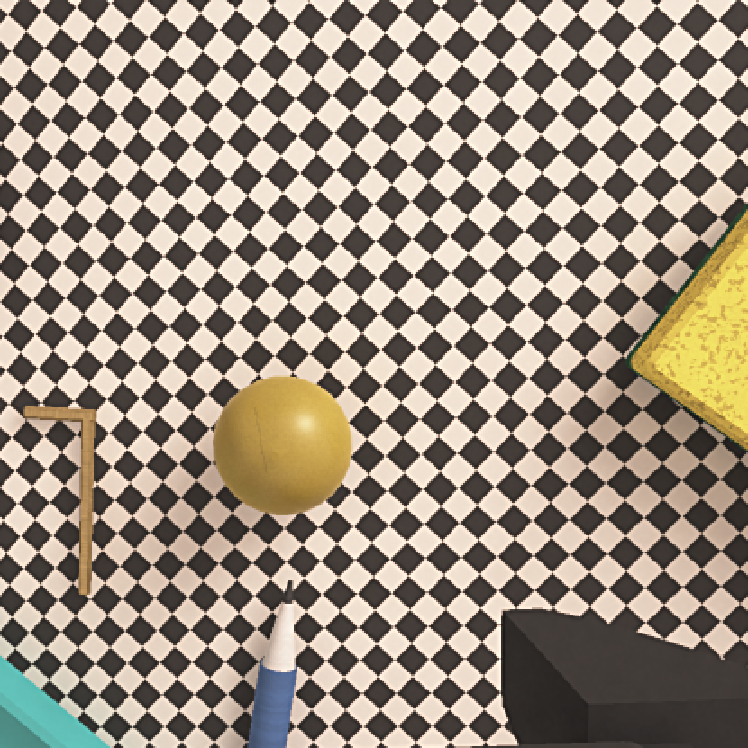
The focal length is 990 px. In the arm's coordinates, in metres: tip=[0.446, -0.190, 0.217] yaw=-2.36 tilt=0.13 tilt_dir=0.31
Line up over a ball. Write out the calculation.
Ball: pixel (282, 446)
Where the gripper would land: (307, 499)
Offset right in the image ≈ -0.003 m
Offset up in the image ≈ 0.024 m
Image right, in the arm's axes = (cos(yaw), sin(yaw)) = (cos(-2.36), sin(-2.36)) = (-0.710, -0.704)
Image up, in the arm's axes = (-sin(yaw), cos(yaw)) = (0.704, -0.710)
Move = offset right · image right + offset up · image up = -0.003 · (-0.710, -0.704) + 0.024 · (0.704, -0.710) = (0.019, -0.015) m
New position = tip + move = (0.446, -0.190) + (0.019, -0.015) = (0.465, -0.205) m
Distance to move = √(0.019² + (-0.015)²) = 0.024 m
Lined up before moving (within 0.02 m)? 0.024 ≥ 0.02, so no
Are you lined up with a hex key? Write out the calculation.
Hex key: pixel (87, 480)
Where the gripper would land: (307, 499)
Offset right in the image ≈ -0.073 m
Offset up in the image ≈ 0.009 m
Image right, in the arm's axes = (cos(yaw), sin(yaw)) = (cos(-2.36), sin(-2.36)) = (-0.710, -0.704)
Image up, in the arm's axes = (-sin(yaw), cos(yaw)) = (0.704, -0.710)
Move = offset right · image right + offset up · image up = -0.073 · (-0.710, -0.704) + 0.009 · (0.704, -0.710) = (0.058, 0.045) m
New position = tip + move = (0.446, -0.190) + (0.058, 0.045) = (0.504, -0.145) m
Distance to move = √(0.058² + 0.045²) = 0.073 m
Lined up (within 0.02 m)? 0.073 ≥ 0.02, so no
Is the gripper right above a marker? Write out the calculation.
Marker: pixel (274, 685)
Where the gripper would land: (307, 499)
Offset right in the image ≈ -0.012 m
Offset up in the image ≈ -0.059 m
Image right, in the arm's axes = (cos(yaw), sin(yaw)) = (cos(-2.36), sin(-2.36)) = (-0.710, -0.704)
Image up, in the arm's axes = (-sin(yaw), cos(yaw)) = (0.704, -0.710)
Move = offset right · image right + offset up · image up = -0.012 · (-0.710, -0.704) + (-0.059) · (0.704, -0.710) = (-0.033, 0.050) m
New position = tip + move = (0.446, -0.190) + (-0.033, 0.050) = (0.413, -0.140) m
Distance to move = √((-0.033)² + 0.050²) = 0.060 m
Lined up (within 0.02 m)? 0.060 ≥ 0.02, so no
